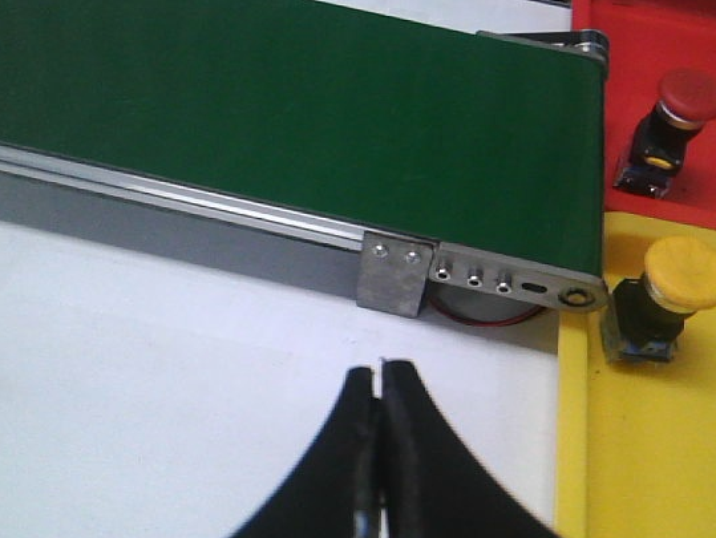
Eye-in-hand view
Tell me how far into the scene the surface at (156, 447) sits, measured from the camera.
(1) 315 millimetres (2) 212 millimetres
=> 1
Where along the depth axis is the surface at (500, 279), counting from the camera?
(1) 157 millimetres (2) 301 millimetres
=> 2
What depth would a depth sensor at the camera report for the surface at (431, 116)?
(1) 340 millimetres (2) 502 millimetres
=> 1
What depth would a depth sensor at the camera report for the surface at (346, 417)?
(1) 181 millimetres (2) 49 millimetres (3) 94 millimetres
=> 3
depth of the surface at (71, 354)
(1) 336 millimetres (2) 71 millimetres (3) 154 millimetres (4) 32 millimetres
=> 1
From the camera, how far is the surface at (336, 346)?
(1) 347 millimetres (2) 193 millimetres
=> 1
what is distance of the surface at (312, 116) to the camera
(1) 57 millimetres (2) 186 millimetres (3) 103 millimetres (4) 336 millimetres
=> 4
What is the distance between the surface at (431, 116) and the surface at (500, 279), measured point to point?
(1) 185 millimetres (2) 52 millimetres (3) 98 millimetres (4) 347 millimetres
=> 3
